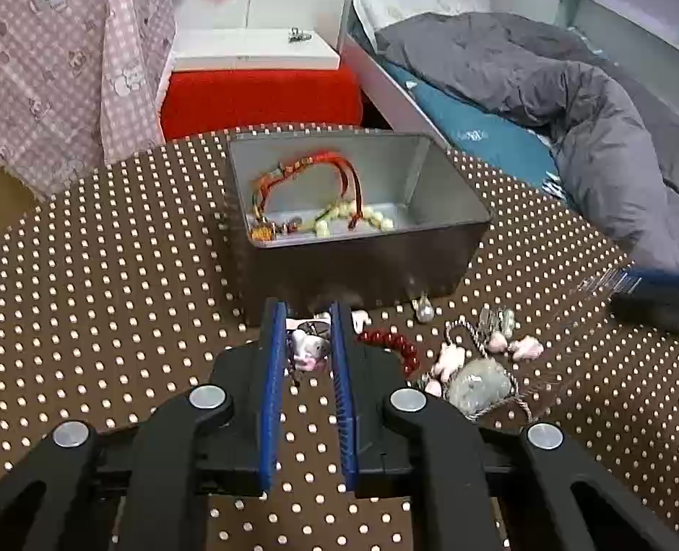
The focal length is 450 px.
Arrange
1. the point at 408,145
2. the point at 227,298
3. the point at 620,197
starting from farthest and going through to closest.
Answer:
the point at 620,197
the point at 408,145
the point at 227,298

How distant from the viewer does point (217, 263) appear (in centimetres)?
27.6

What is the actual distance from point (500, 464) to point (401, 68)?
4.603 ft

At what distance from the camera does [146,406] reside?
0.20 meters

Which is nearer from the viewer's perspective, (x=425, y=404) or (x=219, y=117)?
(x=425, y=404)

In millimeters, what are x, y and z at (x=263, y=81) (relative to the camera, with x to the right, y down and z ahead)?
(-235, -601, 1286)

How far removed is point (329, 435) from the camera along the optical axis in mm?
215

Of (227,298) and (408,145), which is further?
(408,145)

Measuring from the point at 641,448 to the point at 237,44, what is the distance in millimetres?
1485

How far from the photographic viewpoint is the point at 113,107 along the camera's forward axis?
0.74m

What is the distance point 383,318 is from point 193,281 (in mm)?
118

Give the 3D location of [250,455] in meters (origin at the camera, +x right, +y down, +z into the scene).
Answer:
(-0.015, 0.032, 0.072)

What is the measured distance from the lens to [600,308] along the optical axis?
1.022 ft

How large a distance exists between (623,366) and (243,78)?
1.29 metres

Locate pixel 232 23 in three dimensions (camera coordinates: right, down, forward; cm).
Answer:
(-38.8, -91.5, 141.1)

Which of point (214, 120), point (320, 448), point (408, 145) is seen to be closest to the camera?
point (320, 448)

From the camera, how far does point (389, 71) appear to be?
1.30 m

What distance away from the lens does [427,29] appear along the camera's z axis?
4.281 feet

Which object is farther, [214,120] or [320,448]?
[214,120]

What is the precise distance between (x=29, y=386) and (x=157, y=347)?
0.08 meters

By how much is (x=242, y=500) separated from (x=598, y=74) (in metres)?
1.16

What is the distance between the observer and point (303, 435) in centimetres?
21.3

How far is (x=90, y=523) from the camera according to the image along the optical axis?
5.6cm
